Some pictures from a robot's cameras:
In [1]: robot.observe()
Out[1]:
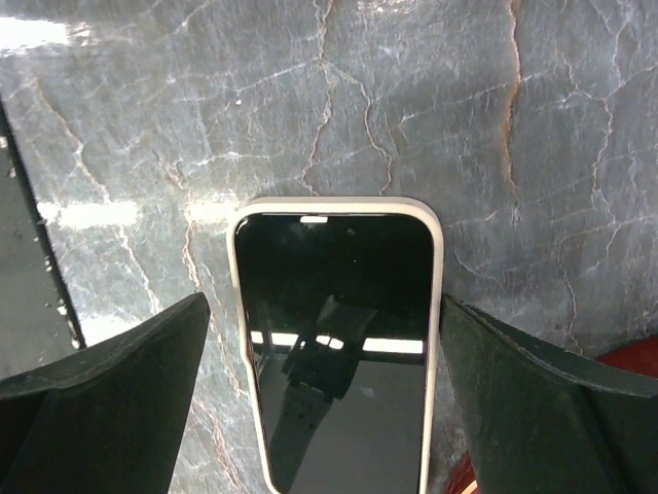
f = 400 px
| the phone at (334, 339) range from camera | 15.5 cm. |
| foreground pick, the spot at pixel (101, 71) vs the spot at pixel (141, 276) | The spot at pixel (101, 71). |
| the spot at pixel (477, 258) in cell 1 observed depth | 14.3 cm. |
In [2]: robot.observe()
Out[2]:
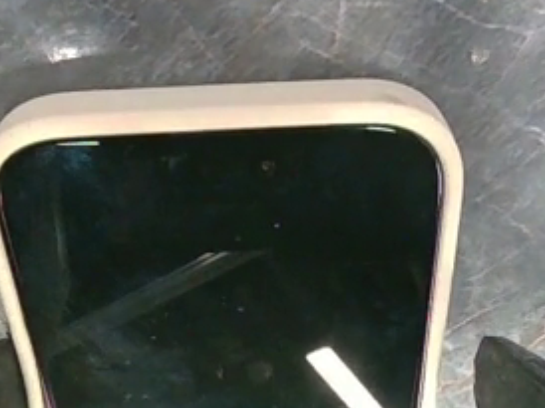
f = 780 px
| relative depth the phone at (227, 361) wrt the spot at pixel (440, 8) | 2.1 cm. |
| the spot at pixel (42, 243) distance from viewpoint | 12.4 cm. |
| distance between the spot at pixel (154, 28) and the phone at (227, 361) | 5.9 cm. |
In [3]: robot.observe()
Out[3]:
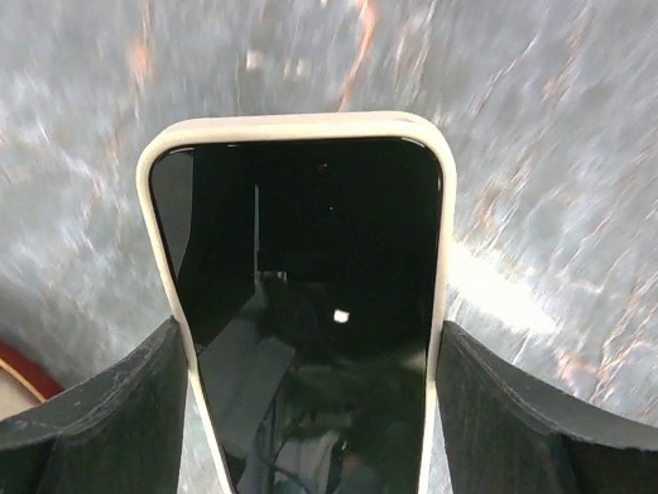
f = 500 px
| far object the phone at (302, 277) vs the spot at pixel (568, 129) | The spot at pixel (568, 129). |
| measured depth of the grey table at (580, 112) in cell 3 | 23.7 cm. |
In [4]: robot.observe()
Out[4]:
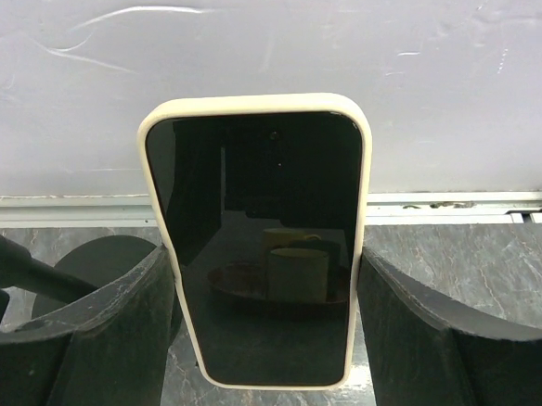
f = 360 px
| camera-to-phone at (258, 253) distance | 14.2 cm. |
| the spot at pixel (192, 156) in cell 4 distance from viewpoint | 12.2 cm. |
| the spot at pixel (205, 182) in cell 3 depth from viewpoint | 12.0 cm. |
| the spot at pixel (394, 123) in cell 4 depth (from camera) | 27.0 cm. |
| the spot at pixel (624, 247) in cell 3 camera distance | 23.8 cm. |
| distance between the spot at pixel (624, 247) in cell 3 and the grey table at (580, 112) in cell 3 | 6.8 cm. |
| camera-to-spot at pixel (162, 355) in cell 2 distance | 13.8 cm. |
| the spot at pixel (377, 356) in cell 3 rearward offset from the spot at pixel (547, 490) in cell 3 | 6.9 cm. |
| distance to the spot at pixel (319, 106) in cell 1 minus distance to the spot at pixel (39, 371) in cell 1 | 4.9 cm. |
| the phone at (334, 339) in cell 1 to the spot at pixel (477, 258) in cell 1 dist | 6.1 cm. |
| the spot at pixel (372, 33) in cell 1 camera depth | 12.1 cm. |
